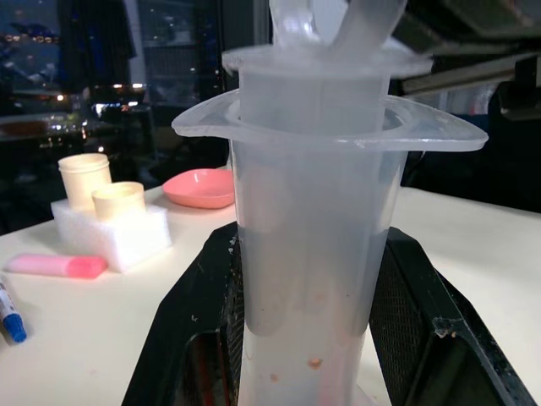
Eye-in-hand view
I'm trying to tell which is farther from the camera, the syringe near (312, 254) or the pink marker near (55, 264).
The pink marker.
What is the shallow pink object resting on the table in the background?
It appears to be a small pink dish.
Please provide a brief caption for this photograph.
Gripper holding a translucent plastic syringe
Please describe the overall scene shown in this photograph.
A black gripper holds a large translucent plastic syringe upright in front of a white table. On the table are a pink dish, a white block with two cream-coloured cylindrical objects, a pink marker-like object and part of a marker with a blue cap. Behind the table, lights are visible against a dark window.
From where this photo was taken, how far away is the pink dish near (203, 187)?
0.652 metres.
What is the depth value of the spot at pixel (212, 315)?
0.062 metres.
